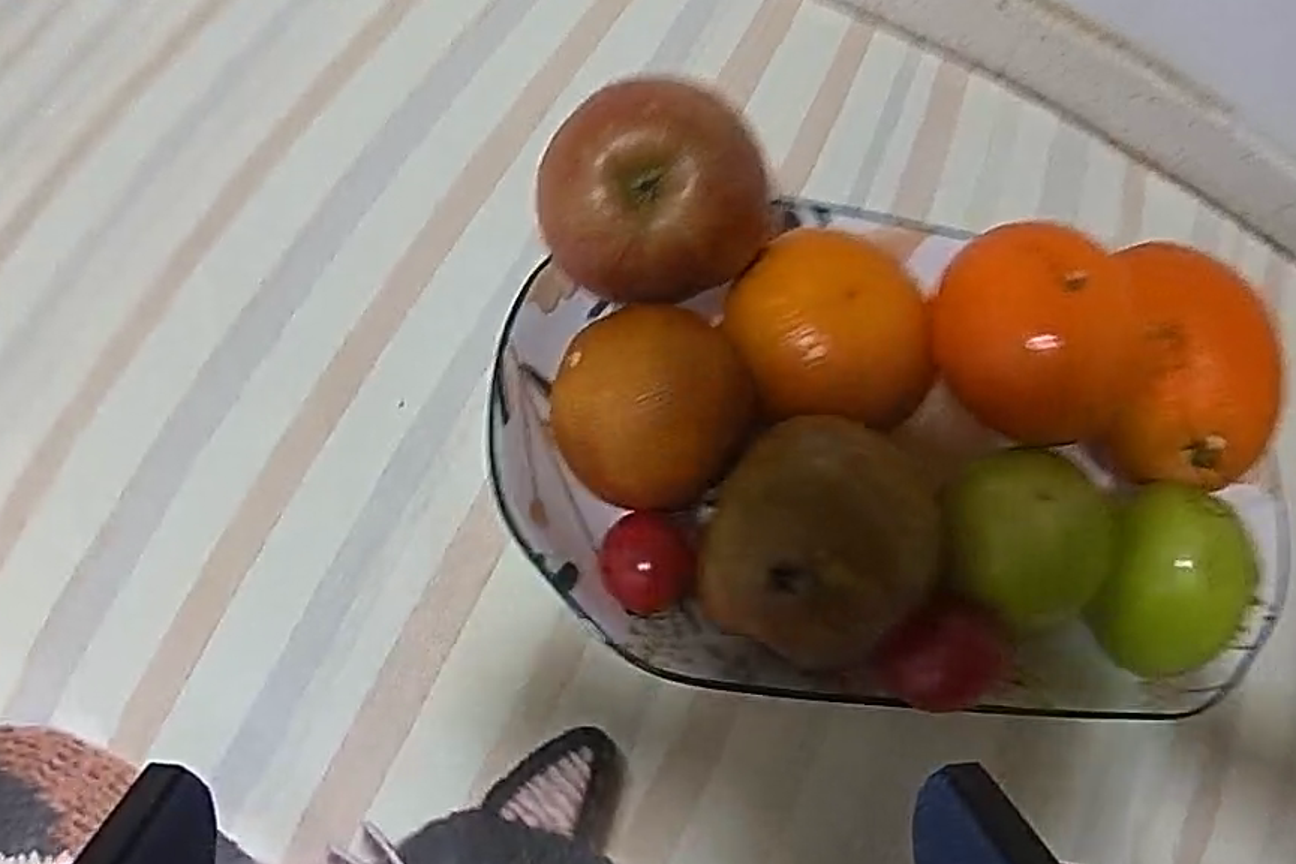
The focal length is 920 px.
Is the brown pear too wide for the fingers, given they open to 10cm? Write 1 for yes and 0 for no.
Answer:
0
From the red apple at 650,187 to the brown pear at 815,539: what is the 3D move in camera-relative left/right, up/down and forward/back? I need it in centimetres. No need to be exact. Use signs: + is right and up and forward.
Answer:
4, -8, -1
